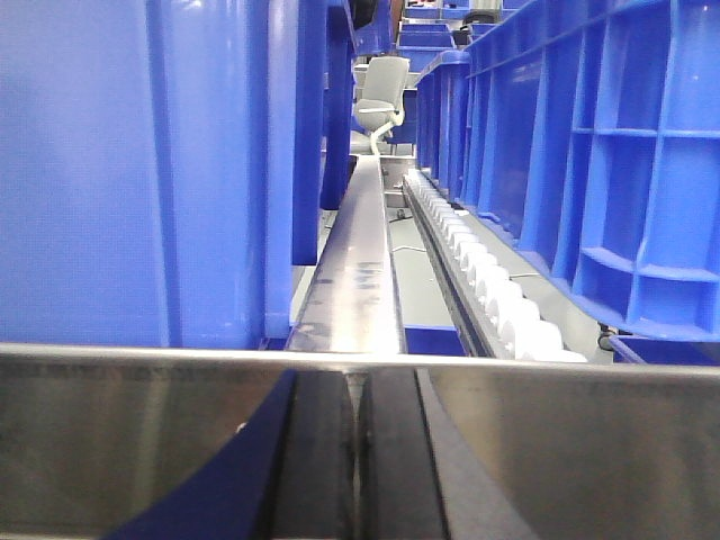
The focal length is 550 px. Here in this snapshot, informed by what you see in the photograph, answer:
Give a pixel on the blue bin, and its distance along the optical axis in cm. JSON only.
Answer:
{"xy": [125, 169], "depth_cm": 18.2}

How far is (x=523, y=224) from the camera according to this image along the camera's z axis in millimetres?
361

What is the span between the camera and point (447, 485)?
70 millimetres

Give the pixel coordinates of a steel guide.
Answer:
(360, 259)

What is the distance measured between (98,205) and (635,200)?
0.212 meters

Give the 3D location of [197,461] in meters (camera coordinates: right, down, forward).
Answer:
(-0.049, 0.072, 0.183)

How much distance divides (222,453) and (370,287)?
0.202 m

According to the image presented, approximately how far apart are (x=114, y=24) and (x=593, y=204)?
0.213 meters

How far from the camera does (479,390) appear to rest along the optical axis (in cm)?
18.3

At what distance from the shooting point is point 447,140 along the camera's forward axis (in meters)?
0.652

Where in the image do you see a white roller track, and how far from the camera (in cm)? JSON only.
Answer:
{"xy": [495, 293], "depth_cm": 36.8}

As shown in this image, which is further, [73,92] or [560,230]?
[560,230]

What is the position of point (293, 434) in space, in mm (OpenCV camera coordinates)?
(-8, 28, 81)

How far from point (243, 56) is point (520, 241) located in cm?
24.1

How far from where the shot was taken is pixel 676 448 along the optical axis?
177mm

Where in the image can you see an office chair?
(383,91)

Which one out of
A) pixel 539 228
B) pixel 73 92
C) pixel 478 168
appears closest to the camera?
pixel 73 92

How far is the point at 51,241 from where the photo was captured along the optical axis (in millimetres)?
192

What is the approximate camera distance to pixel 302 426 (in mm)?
83

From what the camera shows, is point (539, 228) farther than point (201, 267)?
Yes

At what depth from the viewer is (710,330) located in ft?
0.752
